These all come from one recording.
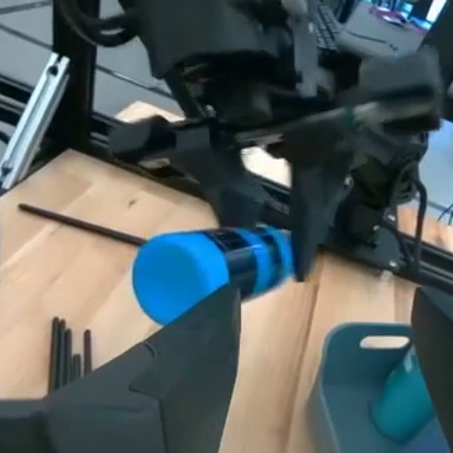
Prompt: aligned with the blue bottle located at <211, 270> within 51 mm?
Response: Yes

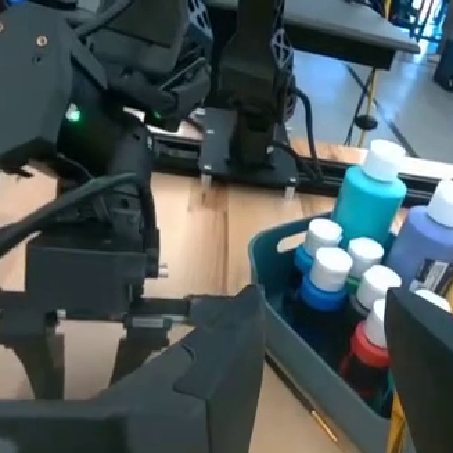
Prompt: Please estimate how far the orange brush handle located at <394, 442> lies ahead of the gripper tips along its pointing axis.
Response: Still 37 mm.

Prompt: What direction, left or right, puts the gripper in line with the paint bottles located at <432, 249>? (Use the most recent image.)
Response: right

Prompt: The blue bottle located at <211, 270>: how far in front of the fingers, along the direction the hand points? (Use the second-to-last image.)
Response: Around 45 mm to go.

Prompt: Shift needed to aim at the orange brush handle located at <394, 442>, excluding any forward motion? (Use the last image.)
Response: Needs 29 mm right and 71 mm down to point at the orange brush handle located at <394, 442>.

